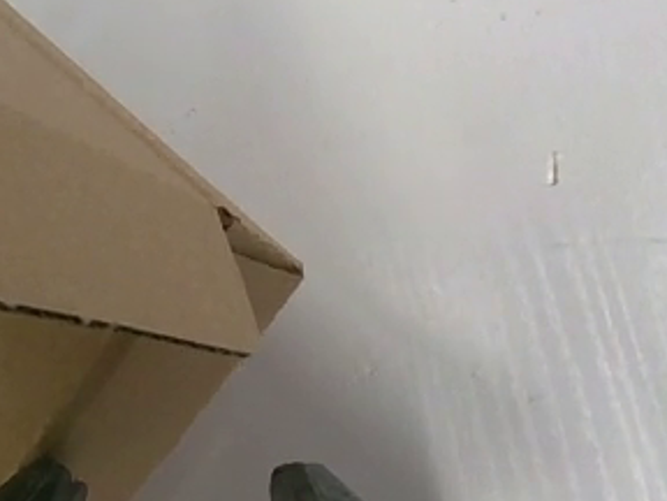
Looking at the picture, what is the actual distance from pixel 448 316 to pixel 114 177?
0.386 ft

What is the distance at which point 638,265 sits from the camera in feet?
0.674

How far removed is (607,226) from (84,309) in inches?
5.64

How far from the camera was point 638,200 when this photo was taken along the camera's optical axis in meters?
0.211

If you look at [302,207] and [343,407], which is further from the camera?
[302,207]

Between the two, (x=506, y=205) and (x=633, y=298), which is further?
(x=506, y=205)

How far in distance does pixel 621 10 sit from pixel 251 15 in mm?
109

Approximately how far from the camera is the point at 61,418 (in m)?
0.129

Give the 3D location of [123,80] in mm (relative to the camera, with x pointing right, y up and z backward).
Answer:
(-70, 57, -305)

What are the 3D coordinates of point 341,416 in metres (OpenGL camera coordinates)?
(0.002, -0.041, -0.223)

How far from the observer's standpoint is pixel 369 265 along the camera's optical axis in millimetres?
235

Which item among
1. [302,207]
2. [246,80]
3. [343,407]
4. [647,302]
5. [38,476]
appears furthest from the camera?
[246,80]

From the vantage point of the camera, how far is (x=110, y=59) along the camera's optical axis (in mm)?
312

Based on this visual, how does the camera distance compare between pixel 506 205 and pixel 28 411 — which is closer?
pixel 28 411

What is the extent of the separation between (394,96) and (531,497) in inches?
4.36

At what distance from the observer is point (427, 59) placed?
9.88 inches

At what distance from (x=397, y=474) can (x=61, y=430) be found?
100 millimetres

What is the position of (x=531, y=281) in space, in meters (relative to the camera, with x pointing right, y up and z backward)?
(0.044, -0.008, -0.215)

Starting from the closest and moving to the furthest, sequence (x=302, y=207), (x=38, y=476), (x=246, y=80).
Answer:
1. (x=38, y=476)
2. (x=302, y=207)
3. (x=246, y=80)

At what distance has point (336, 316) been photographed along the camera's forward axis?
9.21 inches

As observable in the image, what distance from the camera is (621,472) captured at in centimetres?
19.0

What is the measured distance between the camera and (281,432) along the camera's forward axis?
0.749ft

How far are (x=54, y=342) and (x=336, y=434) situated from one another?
0.105 meters
